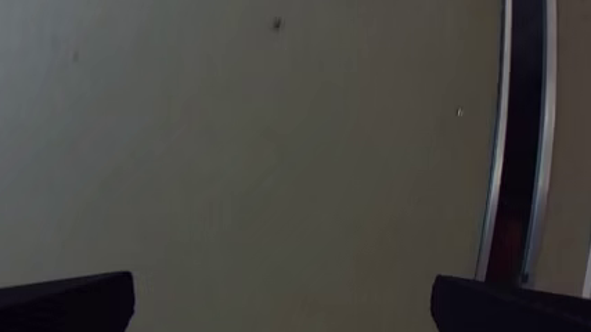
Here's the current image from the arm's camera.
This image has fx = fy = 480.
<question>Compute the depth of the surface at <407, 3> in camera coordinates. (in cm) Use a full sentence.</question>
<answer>The surface at <407, 3> lies at roughly 72.2 cm from the camera.</answer>
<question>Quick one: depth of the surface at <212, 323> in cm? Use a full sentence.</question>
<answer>Looking through the camera, the surface at <212, 323> is about 62.8 cm away.</answer>
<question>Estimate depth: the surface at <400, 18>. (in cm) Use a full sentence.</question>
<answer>In this image, the depth of the surface at <400, 18> is roughly 71.7 cm.</answer>
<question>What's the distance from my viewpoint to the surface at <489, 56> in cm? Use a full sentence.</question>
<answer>Seen from the camera, the surface at <489, 56> lies at a depth of 72.9 cm.</answer>
